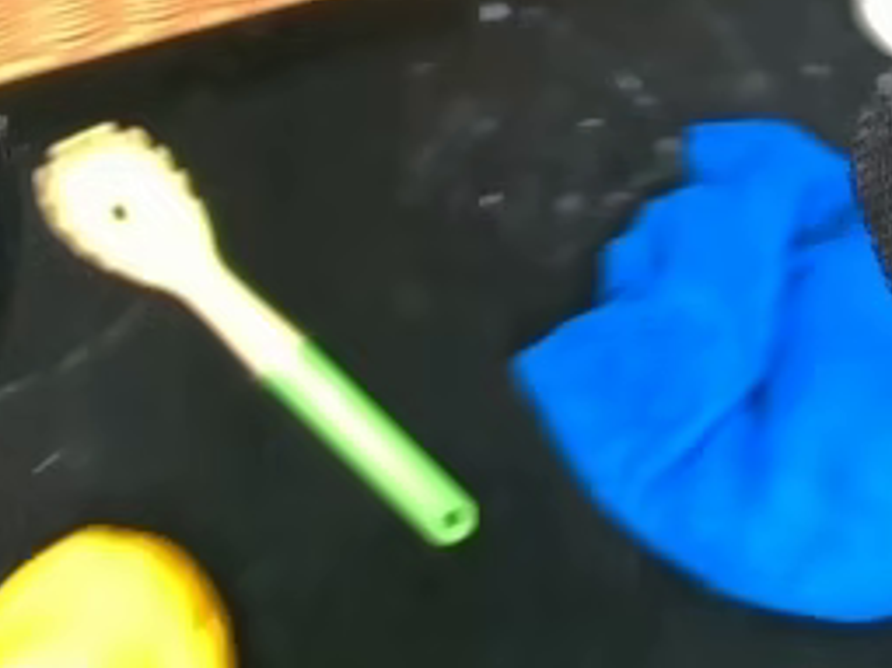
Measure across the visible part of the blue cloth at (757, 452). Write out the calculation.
True size ≈ 13.1 cm
Edges: (654, 202), (824, 616)
Apparent size = √((824 − 654)² + (616 − 202)²) = 448 px
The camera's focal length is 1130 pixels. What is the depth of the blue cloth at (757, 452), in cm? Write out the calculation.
Depth = focal length × true size ÷ apparent size = 1130 × 13.1 ÷ 448 = 33.0 cm
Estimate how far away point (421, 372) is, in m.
0.364
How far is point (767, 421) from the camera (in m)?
0.326
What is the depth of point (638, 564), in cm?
34.4
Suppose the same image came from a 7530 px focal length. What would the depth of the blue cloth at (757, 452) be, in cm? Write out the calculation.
Depth = focal length × true size ÷ apparent size = 7530 × 13.1 ÷ 448 = 220.2 cm
